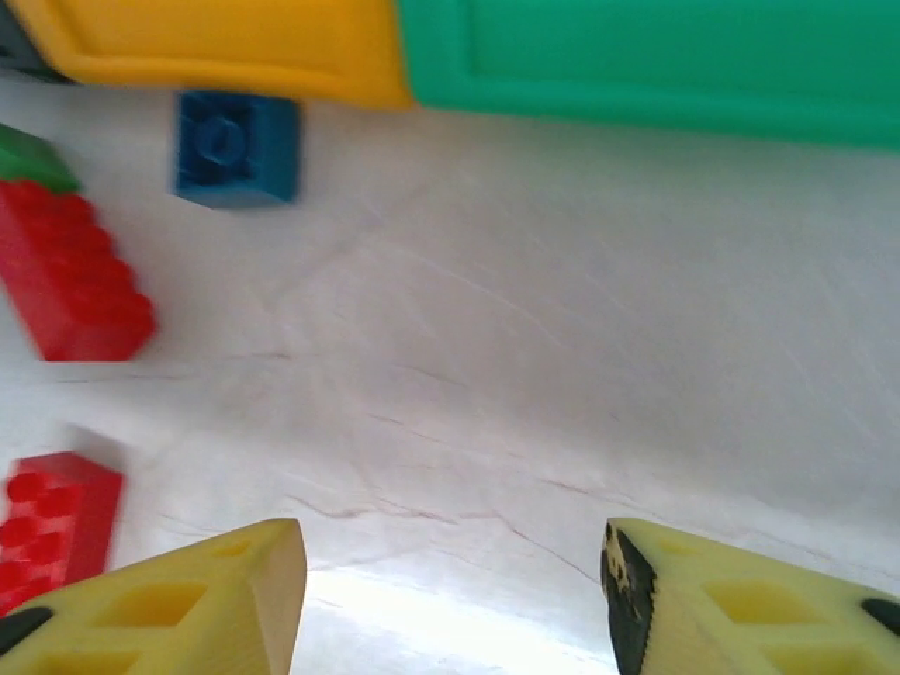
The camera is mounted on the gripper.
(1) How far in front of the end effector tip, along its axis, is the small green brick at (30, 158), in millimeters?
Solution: roughly 137 mm
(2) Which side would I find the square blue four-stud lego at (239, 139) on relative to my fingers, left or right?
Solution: left
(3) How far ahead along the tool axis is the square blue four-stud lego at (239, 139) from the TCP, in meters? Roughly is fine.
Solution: roughly 0.10 m
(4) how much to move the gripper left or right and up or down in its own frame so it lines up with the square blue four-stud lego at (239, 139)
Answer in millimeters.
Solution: left: 62 mm, up: 54 mm
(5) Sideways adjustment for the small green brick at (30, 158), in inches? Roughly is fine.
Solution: left: 6 in
